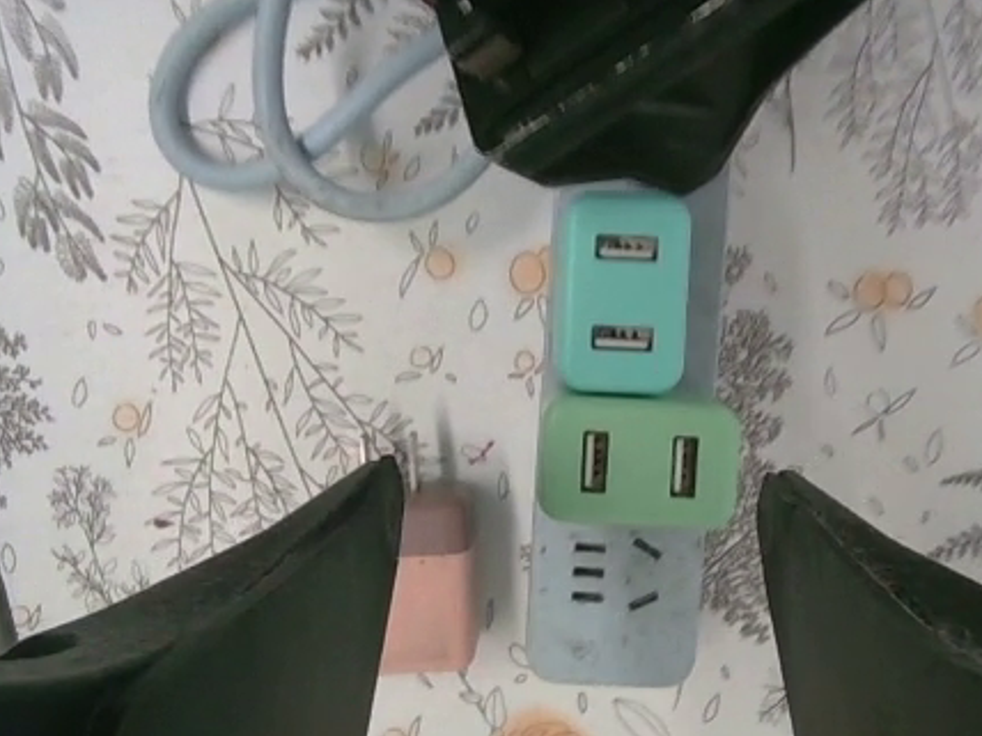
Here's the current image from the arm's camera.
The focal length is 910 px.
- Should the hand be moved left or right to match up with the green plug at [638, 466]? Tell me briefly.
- It's right for the green plug at [638, 466].
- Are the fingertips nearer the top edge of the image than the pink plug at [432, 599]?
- Yes.
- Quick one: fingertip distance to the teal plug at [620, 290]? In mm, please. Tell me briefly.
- About 47 mm.
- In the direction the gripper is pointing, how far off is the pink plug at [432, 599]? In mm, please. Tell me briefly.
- 20 mm from the fingertips.
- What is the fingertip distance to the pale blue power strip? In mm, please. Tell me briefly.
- Something like 89 mm.
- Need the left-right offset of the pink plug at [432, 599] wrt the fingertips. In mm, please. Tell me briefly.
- It's 38 mm to the left.
